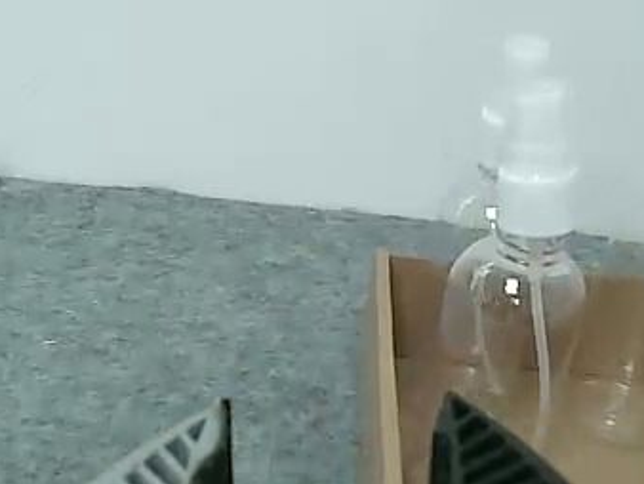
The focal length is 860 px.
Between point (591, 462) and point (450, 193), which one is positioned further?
point (450, 193)

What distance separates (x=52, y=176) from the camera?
56.8 cm

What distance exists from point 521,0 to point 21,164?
1.077 feet

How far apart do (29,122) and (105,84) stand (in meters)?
0.06

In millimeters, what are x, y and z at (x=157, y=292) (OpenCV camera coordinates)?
(-89, 27, 461)

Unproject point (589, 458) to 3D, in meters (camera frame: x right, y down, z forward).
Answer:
(0.122, 0.098, 0.388)

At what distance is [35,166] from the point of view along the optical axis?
56.5 centimetres

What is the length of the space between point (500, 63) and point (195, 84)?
186mm

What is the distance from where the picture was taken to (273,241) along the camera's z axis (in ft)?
1.67

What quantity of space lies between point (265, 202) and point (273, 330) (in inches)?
6.02

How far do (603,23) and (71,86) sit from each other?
0.32 m

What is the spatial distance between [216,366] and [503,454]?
0.31m

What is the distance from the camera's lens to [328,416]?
0.39 metres

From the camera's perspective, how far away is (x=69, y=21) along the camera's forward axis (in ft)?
1.69

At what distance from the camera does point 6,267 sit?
0.47m

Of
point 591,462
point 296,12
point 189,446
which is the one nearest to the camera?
point 189,446

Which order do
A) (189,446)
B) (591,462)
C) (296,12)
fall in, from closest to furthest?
(189,446)
(591,462)
(296,12)

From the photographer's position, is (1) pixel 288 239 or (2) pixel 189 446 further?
(1) pixel 288 239

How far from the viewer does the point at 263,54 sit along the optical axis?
0.52 meters

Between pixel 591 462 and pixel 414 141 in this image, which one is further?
pixel 414 141

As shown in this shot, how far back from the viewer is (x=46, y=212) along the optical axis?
20.35 inches

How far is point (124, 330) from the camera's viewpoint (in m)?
0.43

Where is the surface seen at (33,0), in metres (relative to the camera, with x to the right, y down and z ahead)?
(-0.168, -0.140, 0.509)
